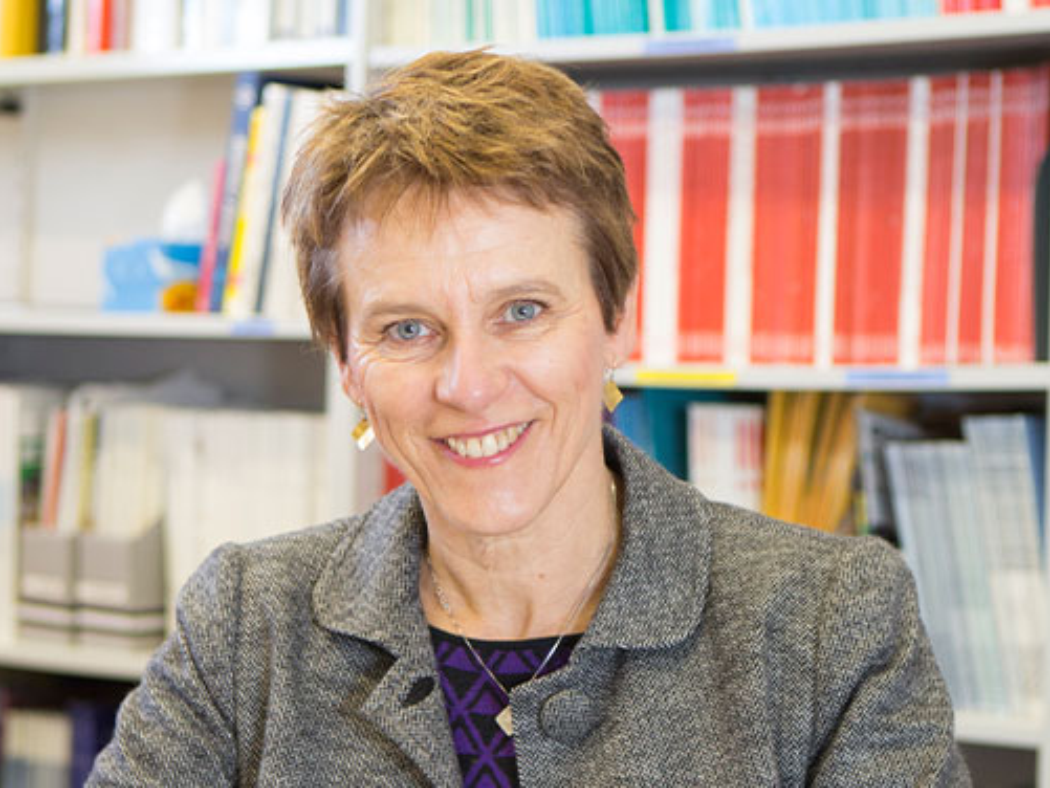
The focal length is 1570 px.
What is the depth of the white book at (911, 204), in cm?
197.4
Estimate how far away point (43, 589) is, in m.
2.461
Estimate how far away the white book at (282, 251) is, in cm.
229.7
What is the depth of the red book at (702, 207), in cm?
207.0
